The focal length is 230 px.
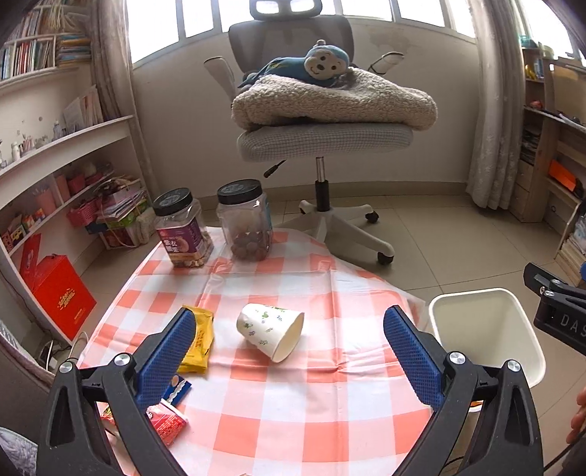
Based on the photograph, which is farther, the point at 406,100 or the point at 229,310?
the point at 406,100

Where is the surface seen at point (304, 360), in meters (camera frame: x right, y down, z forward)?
(0.017, 0.176, 0.304)

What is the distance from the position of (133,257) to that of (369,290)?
1254mm

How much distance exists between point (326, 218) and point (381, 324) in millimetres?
578

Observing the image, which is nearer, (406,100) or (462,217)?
(406,100)

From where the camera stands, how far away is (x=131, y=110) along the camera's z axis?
975mm

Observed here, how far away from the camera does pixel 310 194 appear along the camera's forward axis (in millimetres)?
1392

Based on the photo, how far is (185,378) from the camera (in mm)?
286

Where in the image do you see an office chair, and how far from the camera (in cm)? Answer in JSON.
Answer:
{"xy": [325, 138], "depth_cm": 49.0}

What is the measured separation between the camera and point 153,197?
1284mm

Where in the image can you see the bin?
[488, 324]

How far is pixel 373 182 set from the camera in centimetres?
132.2

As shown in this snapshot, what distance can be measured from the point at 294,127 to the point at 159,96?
3.654 feet

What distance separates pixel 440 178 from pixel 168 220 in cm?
150.8

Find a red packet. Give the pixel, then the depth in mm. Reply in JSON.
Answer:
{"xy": [168, 423], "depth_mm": 194}

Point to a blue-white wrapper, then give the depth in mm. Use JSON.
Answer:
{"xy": [177, 391], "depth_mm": 254}

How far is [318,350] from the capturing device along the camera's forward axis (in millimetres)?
316

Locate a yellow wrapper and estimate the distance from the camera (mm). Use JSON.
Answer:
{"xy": [200, 343], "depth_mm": 331}

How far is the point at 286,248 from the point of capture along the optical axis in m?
0.54

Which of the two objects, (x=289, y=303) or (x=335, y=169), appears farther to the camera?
(x=335, y=169)

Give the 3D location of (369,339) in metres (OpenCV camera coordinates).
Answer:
(0.117, 0.153, 0.319)

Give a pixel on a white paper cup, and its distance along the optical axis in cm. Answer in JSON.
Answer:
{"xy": [270, 330], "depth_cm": 30.2}

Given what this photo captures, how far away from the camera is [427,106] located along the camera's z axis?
1.610 feet
